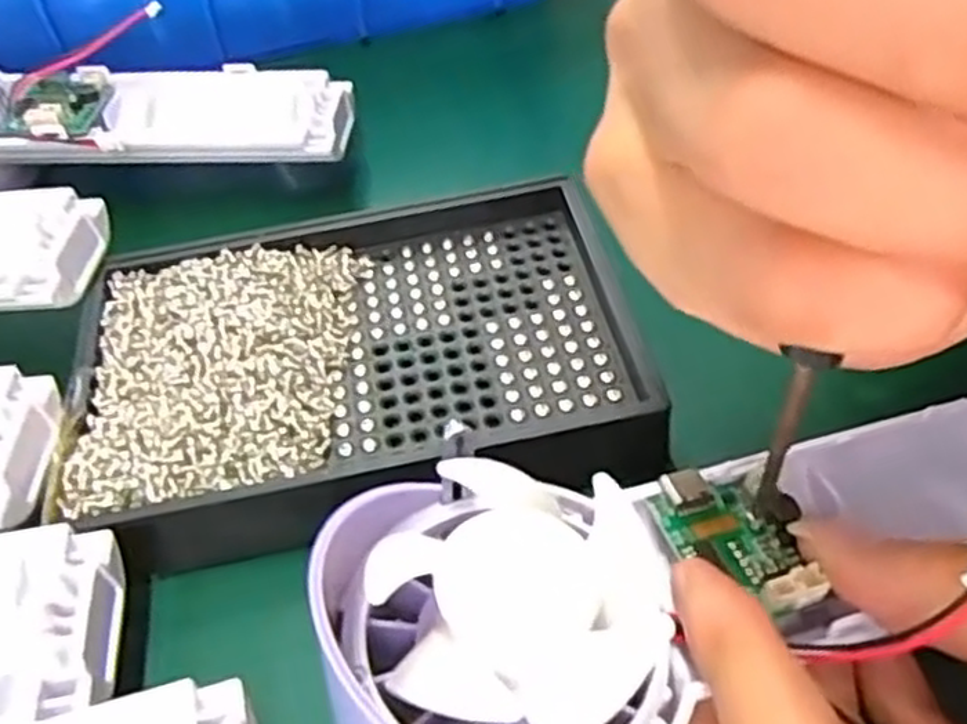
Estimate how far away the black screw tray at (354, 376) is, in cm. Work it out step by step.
Edge pixels: (44, 509), (665, 388)
Physical span: about 16.0 cm
Span in the image = sqrt((665 - 44)^2 + (509 - 388)^2) = 633 px
Focal length: about 910 px
Depth = focal length * physical span / span in the image = 910 * 16.0 / 633 = 23.0 cm
